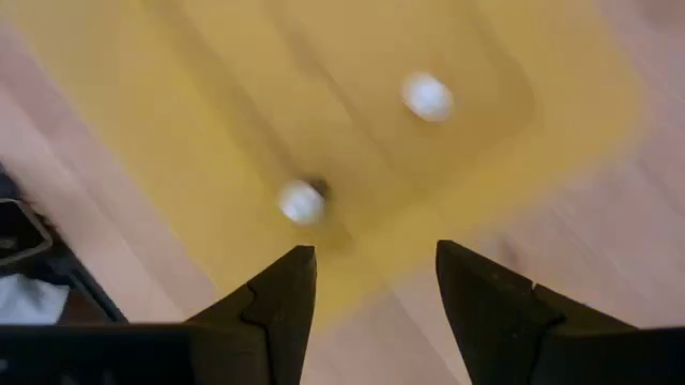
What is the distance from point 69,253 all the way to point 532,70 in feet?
1.085

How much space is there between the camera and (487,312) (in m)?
0.076

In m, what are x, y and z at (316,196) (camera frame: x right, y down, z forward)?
(-0.015, 0.001, 0.177)

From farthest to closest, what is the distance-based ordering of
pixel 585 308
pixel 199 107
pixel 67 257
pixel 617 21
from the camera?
pixel 67 257 > pixel 199 107 > pixel 617 21 > pixel 585 308

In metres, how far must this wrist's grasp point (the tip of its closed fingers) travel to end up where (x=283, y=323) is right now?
0.049

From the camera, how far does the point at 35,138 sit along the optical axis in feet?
0.786

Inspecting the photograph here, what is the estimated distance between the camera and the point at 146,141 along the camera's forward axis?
225 millimetres

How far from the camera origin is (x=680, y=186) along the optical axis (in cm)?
17.5

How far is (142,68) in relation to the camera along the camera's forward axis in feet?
0.706

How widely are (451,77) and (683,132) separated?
4.62 inches

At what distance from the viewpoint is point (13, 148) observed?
0.245 metres

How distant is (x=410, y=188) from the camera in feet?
0.656

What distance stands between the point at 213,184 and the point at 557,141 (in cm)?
20.3

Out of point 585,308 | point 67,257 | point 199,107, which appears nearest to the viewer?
point 585,308

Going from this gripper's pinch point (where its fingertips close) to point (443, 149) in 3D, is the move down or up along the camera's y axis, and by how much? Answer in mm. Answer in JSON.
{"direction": "up", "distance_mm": 44}

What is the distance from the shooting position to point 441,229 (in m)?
0.201

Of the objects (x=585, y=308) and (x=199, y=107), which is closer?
(x=585, y=308)

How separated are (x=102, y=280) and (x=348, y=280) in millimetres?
187

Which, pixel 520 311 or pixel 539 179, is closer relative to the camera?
pixel 520 311

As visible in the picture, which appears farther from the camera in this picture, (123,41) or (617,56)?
(123,41)

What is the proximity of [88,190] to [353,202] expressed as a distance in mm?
189

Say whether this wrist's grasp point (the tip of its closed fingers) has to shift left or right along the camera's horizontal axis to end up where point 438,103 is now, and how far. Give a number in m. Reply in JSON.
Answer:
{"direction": "right", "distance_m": 0.030}

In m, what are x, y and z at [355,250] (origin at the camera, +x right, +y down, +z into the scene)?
(0.007, 0.035, 0.213)

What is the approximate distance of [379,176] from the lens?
202mm

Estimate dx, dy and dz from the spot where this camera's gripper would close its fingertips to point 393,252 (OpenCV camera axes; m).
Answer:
(0.019, 0.017, 0.100)

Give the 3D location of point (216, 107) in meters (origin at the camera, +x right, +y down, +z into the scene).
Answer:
(-0.079, -0.053, 0.211)
